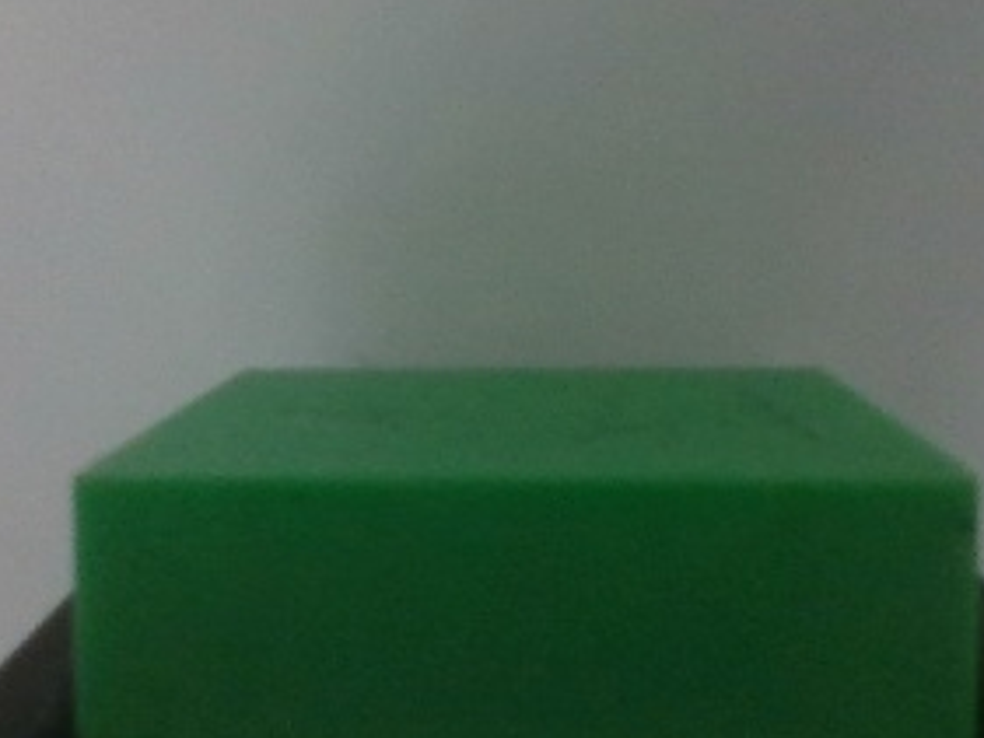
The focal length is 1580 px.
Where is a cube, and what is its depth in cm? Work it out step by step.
Location: (527, 620)
Edges: (78, 643), (971, 643)
Apparent span = 971 − 78 = 893 px
Physical span ≈ 5.3 cm
Distance from the camera = focal length × physical span / apparent span = 1580 × 5.3 / 893 = 9.4 cm
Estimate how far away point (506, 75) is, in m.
0.16
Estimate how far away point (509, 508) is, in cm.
9.2
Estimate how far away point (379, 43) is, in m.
0.16
